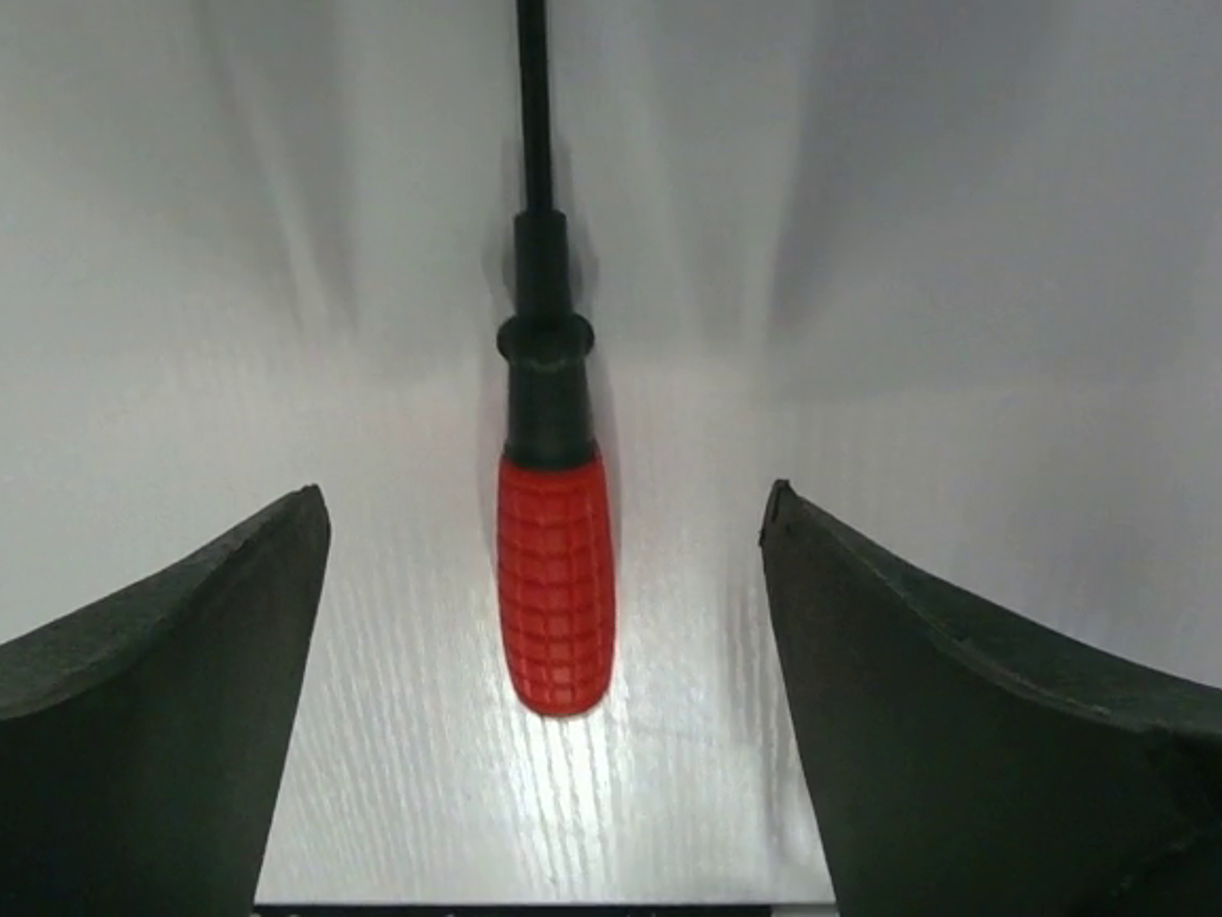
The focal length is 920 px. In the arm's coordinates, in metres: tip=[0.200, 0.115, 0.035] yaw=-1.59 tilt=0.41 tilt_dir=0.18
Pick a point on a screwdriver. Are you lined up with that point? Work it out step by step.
Screwdriver: pixel (554, 533)
Spot straight below the gripper: (548, 479)
Error right in the picture ~ 0.001 m
Error up in the picture ~ -0.010 m
Picture right, in the arm's axes = (cos(yaw), sin(yaw)) = (cos(-1.59), sin(-1.59)) = (-0.019, -1.000)
Picture up, in the arm's axes = (-sin(yaw), cos(yaw)) = (1.000, -0.019)
Move = error right * picture right + error up * picture up = 0.001 * (-0.019, -1.000) + (-0.010) * (1.000, -0.019) = (-0.010, -0.001) m
New position = tip + move = (0.200, 0.115) + (-0.010, -0.001) = (0.190, 0.114) m
Distance to move = sqrt((-0.010)**2 + (-0.001)**2) = 0.010 m
Lined up (within 0.02 m)? 0.010 < 0.02, so yes
